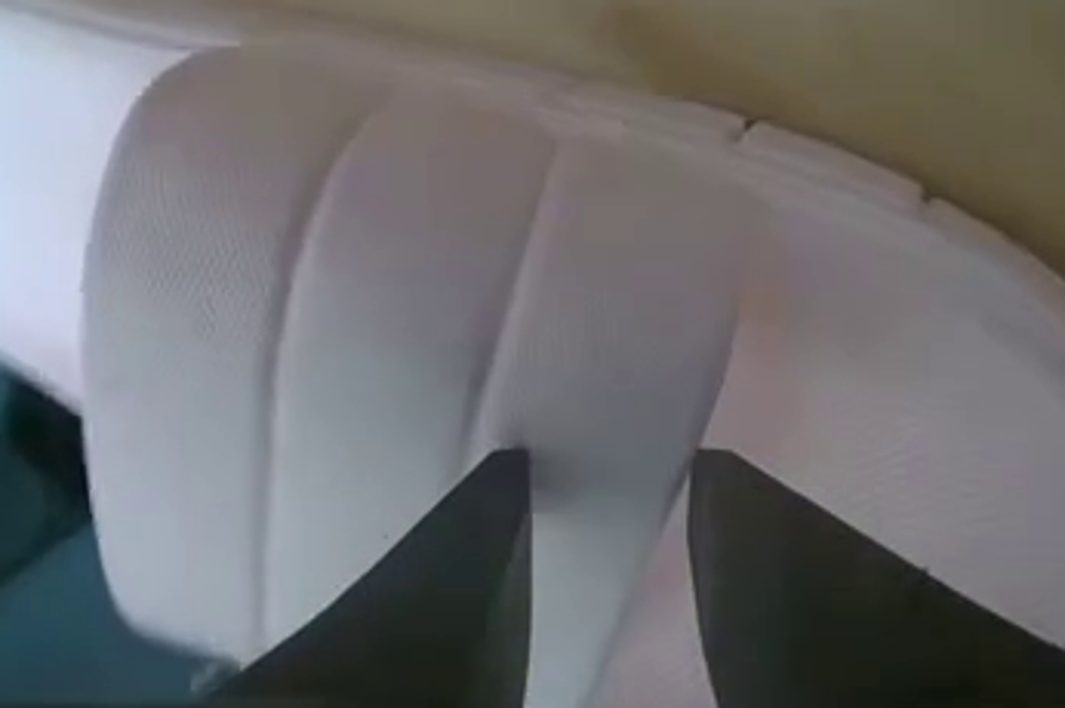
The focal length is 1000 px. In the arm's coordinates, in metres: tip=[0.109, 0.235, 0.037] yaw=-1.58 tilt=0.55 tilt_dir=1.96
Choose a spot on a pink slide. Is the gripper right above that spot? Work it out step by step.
Pink slide: pixel (361, 257)
Going straight down, the gripper lands at: (640, 456)
Offset right in the picture ≈ -0.035 m
Offset up in the picture ≈ 0.017 m
Picture right, in the arm's axes = (cos(yaw), sin(yaw)) = (cos(-1.58), sin(-1.58)) = (-0.009, -1.000)
Picture up, in the arm's axes = (-sin(yaw), cos(yaw)) = (1.000, -0.009)
Move = offset right * picture right + offset up * picture up = -0.035 * (-0.009, -1.000) + 0.017 * (1.000, -0.009) = (0.017, 0.035) m
New position = tip + move = (0.109, 0.235) + (0.017, 0.035) = (0.126, 0.270) m
Distance to move = sqrt(0.017^2 + 0.035^2) = 0.039 m
Lined up (within 0.02 m)? 0.039 >= 0.02, so no
